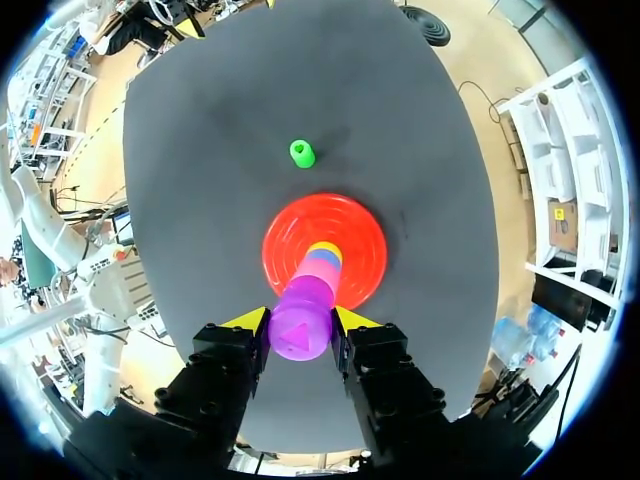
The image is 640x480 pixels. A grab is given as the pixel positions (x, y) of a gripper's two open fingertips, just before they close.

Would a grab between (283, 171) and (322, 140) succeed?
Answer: Yes

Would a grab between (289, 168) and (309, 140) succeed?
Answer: Yes

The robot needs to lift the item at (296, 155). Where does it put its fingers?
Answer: [[288, 164], [319, 148]]

